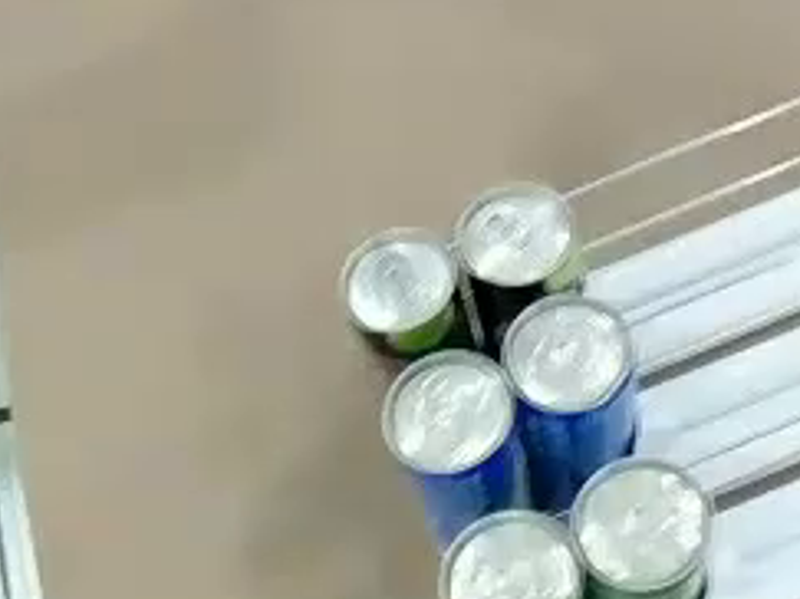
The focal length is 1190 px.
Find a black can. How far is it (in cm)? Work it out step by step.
Location: (515, 235)
Edge pixels: (466, 278), (578, 250)
Span in the image = √((578 - 466)² + (278 - 250)²) = 115 px
Actual span ≈ 5.0 cm
Depth = focal length × actual span / span in the image = 1190 × 5.0 / 115 = 51.7 cm
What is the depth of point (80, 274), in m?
0.73
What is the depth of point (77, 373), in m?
0.70
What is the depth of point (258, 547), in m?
0.62
